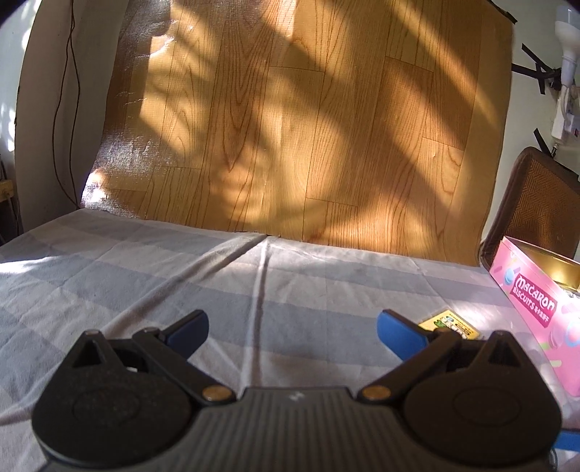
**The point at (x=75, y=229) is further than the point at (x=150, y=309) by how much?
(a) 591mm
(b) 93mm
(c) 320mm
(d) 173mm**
b

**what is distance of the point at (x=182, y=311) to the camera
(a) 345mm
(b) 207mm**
b

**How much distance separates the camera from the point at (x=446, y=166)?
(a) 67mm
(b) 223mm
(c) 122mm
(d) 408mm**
d

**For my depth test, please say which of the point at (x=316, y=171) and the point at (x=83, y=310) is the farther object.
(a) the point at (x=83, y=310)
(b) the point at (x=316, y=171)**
b

